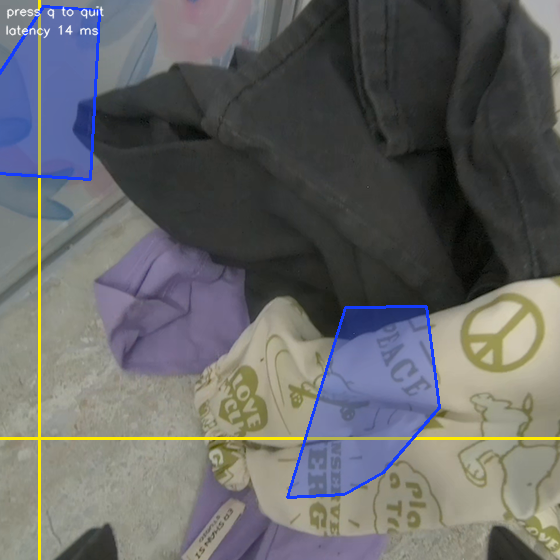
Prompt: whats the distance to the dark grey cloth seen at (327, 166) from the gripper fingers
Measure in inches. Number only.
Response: 6.7

